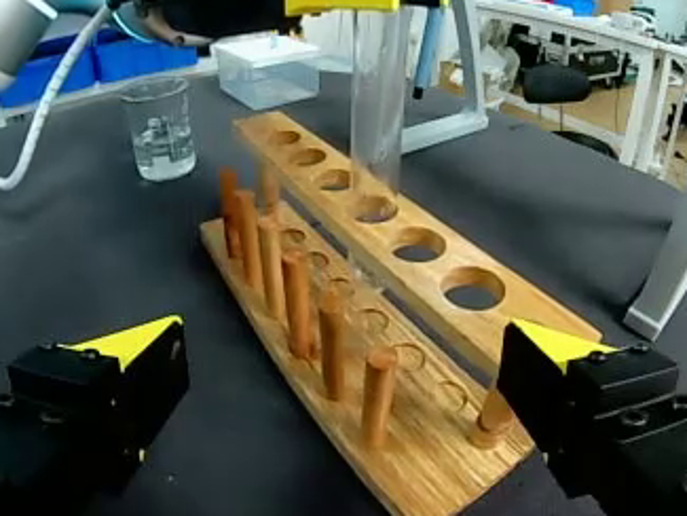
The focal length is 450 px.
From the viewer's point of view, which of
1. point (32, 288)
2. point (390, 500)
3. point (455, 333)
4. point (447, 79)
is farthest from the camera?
point (447, 79)

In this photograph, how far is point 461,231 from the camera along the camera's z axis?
316 millimetres

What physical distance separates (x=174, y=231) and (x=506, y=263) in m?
0.24

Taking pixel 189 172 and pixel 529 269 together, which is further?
pixel 189 172

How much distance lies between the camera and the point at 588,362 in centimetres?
7.6

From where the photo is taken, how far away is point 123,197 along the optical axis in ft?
1.19

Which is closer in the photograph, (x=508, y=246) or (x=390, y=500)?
(x=390, y=500)

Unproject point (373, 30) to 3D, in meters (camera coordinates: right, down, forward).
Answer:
(0.011, -0.080, 0.143)

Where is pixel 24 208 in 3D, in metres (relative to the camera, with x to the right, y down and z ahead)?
(-0.303, -0.031, 0.344)

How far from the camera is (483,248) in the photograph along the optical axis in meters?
0.30

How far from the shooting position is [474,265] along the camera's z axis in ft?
0.51

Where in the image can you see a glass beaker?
(163, 127)

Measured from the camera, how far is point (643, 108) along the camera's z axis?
4.638 feet

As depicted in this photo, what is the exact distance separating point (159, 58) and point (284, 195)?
148.3 cm

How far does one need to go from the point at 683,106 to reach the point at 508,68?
130.2 centimetres

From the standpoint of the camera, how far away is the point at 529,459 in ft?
0.58

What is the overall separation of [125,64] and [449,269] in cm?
169.9

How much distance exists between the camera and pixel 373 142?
0.17 metres
